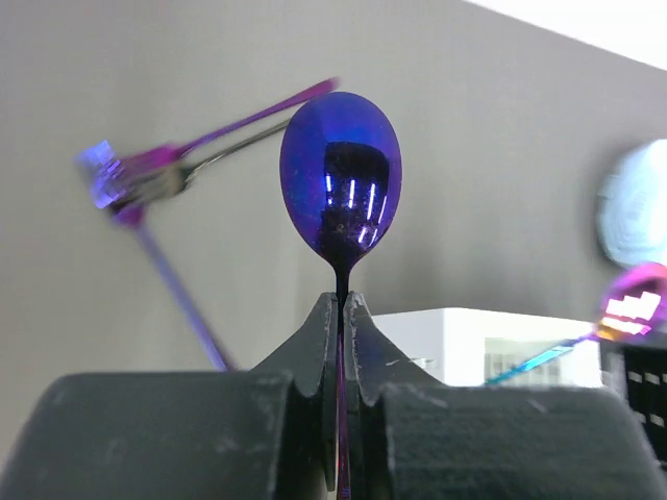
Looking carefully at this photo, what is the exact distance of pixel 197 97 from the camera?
333 mm

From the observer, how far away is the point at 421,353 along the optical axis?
0.784 feet

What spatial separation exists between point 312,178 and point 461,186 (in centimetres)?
30.9

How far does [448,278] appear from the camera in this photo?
0.377 m

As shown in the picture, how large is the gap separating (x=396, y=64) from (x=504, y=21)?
0.171m

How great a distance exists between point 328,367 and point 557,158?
46.5cm

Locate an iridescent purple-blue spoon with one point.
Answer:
(341,172)

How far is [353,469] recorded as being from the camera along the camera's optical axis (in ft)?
0.217

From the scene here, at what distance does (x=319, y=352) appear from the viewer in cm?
9.0

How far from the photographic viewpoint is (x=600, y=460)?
0.097 feet

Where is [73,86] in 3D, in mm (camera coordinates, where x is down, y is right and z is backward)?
(-124, -200, -303)

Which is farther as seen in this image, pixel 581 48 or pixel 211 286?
pixel 581 48

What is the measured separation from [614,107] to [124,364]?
1.976ft

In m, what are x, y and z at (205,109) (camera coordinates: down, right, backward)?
(-0.116, -0.109, -0.333)

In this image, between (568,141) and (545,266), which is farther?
(568,141)

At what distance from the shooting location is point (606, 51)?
523mm

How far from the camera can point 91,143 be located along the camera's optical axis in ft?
0.982

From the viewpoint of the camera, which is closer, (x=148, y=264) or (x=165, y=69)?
(x=148, y=264)
